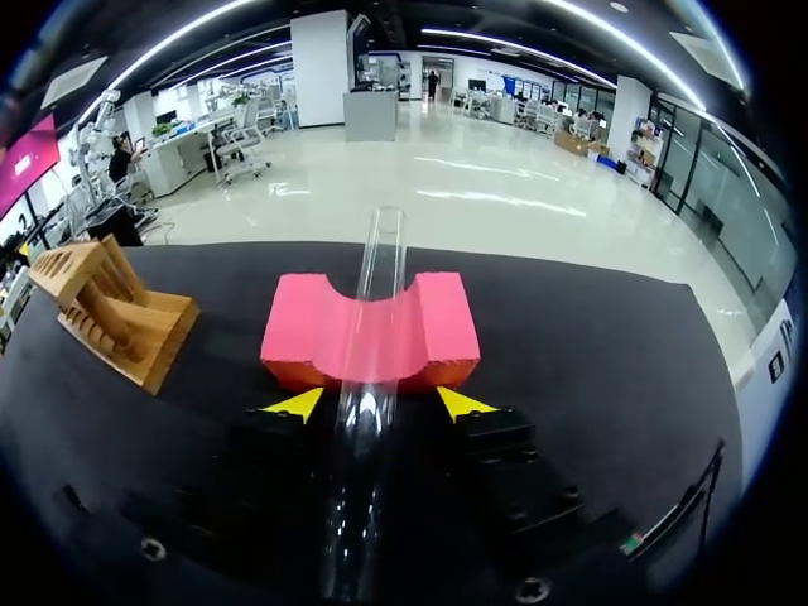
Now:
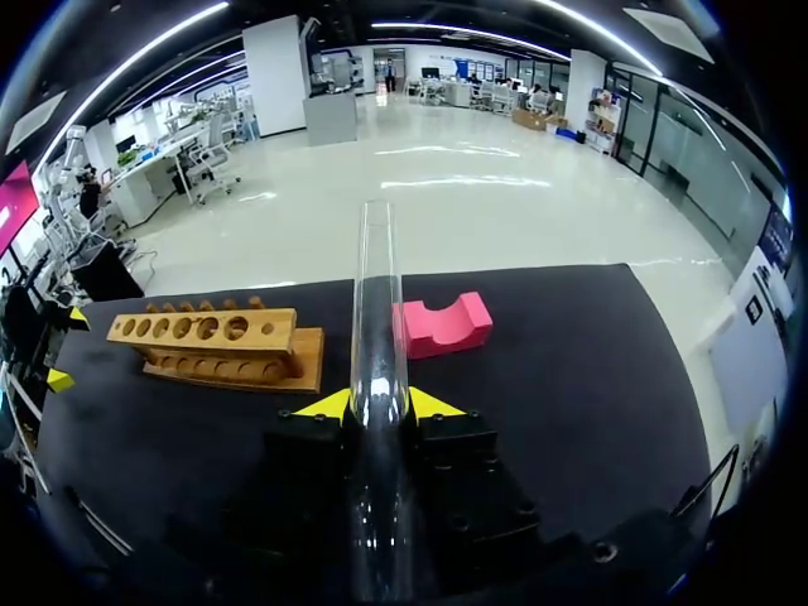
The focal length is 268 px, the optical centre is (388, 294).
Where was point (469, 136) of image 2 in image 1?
[509, 153]
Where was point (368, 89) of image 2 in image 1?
[414, 95]
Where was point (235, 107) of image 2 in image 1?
[278, 95]
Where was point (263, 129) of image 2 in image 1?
[302, 120]
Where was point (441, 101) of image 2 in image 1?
[485, 115]
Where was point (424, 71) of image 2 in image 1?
[471, 82]
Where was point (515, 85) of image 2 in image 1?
[561, 107]
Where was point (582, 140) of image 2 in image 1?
[622, 171]
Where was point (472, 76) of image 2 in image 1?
[519, 94]
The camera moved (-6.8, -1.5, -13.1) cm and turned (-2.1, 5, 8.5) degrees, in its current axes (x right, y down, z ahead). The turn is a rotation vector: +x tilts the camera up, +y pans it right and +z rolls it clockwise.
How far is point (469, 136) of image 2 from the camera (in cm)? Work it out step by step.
Match in image 1: (509, 153)
Lens distortion: too large to triangulate
Depth by eye ≈ 335.5 cm
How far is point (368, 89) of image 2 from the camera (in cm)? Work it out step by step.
Match in image 1: (414, 95)
Lens distortion: too large to triangulate
Depth by eye ≈ 504.2 cm
